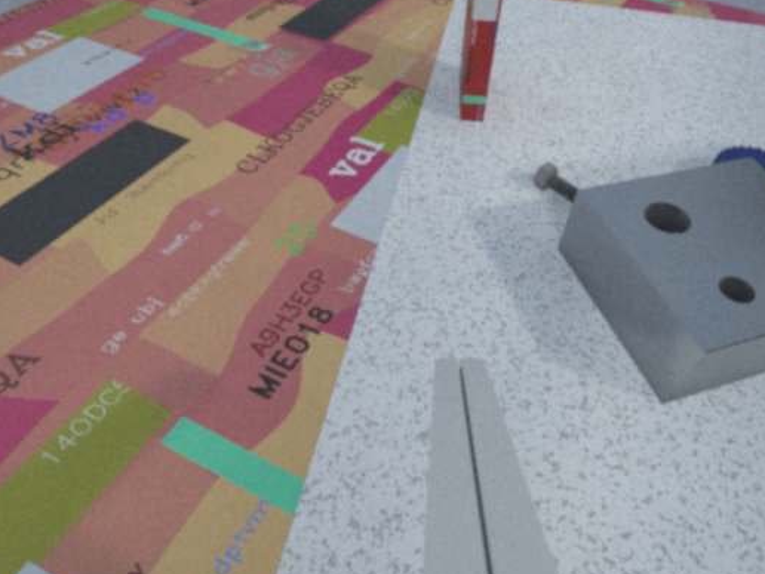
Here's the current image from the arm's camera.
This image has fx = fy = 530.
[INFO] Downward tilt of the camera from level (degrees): 49
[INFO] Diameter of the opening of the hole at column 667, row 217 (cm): 1.9
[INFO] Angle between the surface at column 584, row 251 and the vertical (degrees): 0
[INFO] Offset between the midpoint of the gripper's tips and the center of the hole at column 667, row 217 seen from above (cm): 13.2
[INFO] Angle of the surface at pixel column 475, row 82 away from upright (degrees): 0
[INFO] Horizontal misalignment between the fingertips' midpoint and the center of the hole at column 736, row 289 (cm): 12.1
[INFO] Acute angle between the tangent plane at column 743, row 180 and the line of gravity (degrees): 90
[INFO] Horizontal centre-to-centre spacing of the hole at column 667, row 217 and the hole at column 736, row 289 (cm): 4.1
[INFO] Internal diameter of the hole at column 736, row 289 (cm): 1.3
